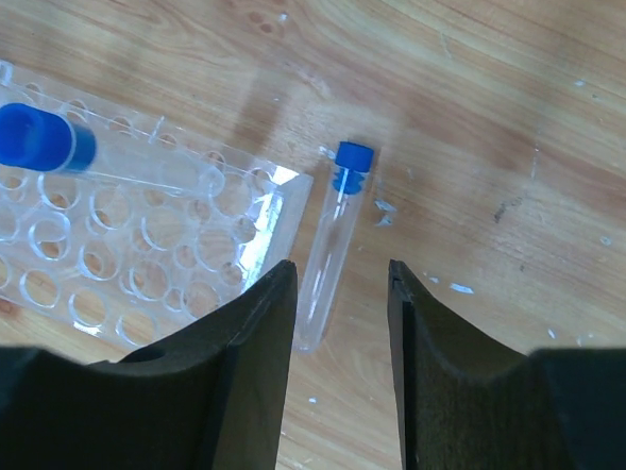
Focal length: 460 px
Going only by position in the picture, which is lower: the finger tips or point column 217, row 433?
point column 217, row 433

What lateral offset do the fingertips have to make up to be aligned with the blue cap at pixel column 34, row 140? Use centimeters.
5.9 to the left

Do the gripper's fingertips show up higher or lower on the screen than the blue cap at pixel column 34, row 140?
lower

